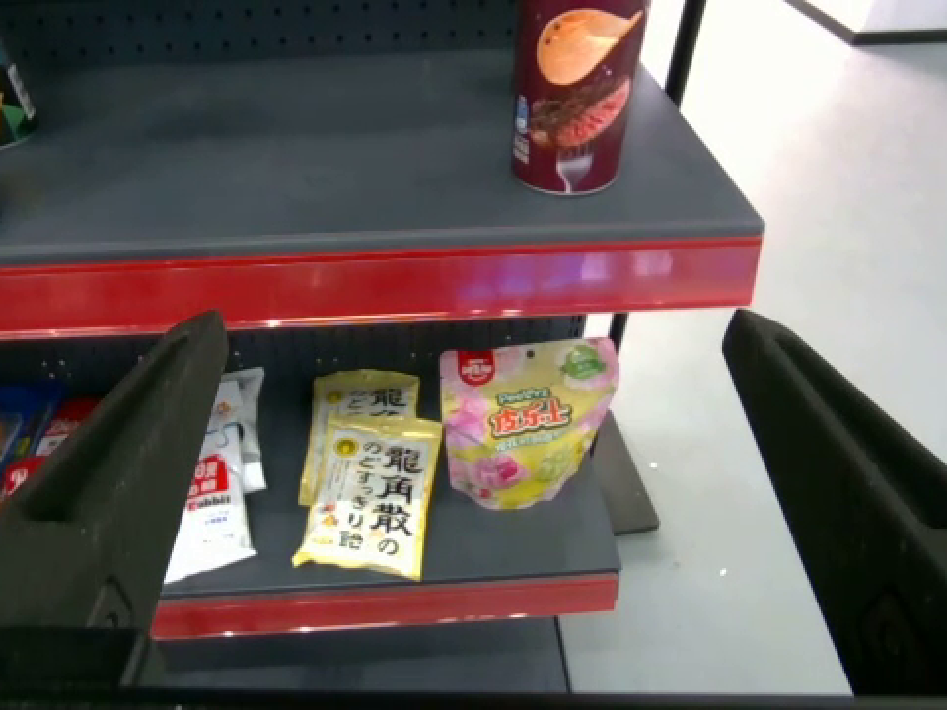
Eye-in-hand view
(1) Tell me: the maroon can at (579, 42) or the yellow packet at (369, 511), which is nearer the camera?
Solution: maroon can
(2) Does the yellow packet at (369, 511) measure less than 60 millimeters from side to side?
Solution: no
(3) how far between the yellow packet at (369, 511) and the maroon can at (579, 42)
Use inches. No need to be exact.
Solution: 21
